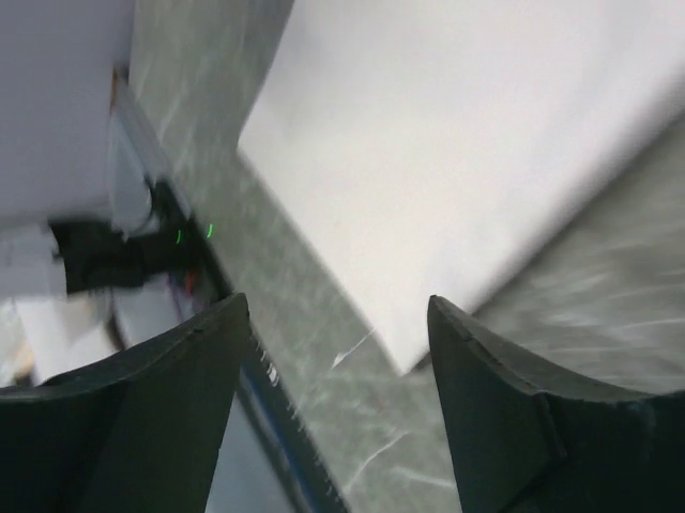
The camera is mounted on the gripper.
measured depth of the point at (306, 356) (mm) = 405
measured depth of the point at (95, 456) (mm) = 62
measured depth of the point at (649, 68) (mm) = 167
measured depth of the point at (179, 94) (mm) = 487
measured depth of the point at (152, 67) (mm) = 526
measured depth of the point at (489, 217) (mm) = 232
